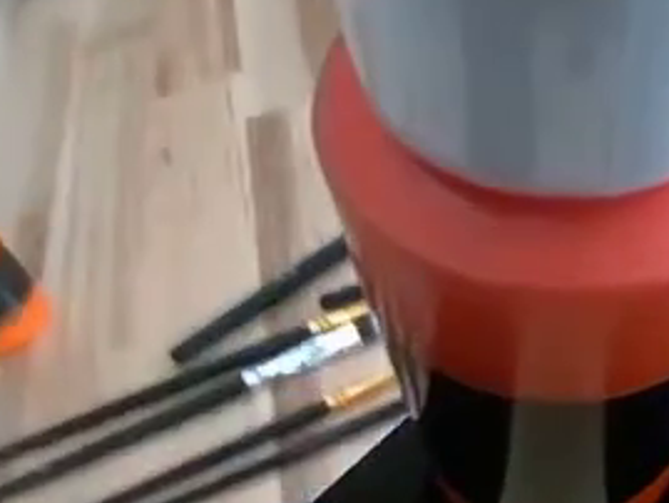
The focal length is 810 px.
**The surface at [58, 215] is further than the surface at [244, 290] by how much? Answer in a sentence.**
I'd say 6.0 cm.

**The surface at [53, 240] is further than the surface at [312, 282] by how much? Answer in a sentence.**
I'd say 5.8 cm.

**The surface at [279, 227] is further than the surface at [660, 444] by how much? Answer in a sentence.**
I'd say 26.2 cm.

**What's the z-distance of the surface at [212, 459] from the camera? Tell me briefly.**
Looks like 25.9 cm.

